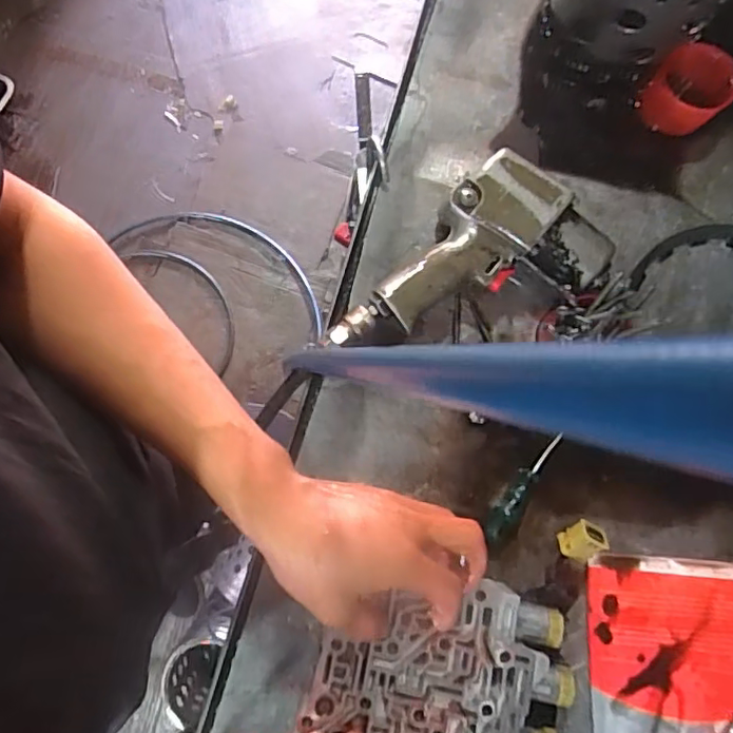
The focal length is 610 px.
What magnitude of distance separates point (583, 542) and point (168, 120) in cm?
135.8

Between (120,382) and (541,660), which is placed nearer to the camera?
(120,382)

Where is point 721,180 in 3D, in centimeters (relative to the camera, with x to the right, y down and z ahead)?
(33.8, -18.0, 60.2)

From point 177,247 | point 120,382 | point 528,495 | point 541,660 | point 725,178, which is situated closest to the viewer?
point 120,382

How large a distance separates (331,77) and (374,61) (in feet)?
0.406

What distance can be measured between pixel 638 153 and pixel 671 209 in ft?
0.290

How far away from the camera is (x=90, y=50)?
1435 millimetres

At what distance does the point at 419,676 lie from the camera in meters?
0.429

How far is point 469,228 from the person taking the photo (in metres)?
0.511

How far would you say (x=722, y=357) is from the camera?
577 mm

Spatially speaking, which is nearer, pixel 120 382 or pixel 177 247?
pixel 120 382

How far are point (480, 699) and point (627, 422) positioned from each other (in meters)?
0.269

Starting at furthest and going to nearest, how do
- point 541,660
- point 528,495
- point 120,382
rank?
point 528,495 > point 541,660 > point 120,382

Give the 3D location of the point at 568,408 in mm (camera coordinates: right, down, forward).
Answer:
(179, 35, 568)

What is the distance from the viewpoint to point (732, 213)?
60.5 cm

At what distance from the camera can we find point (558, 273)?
52.1cm

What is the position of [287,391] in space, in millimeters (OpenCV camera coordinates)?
(-66, 19, 499)

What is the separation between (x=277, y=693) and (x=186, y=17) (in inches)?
65.35

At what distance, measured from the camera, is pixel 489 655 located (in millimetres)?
436

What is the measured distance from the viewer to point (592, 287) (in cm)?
53.2

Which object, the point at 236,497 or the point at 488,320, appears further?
the point at 488,320

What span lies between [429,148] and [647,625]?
1.467ft

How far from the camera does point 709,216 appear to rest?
1.923 ft
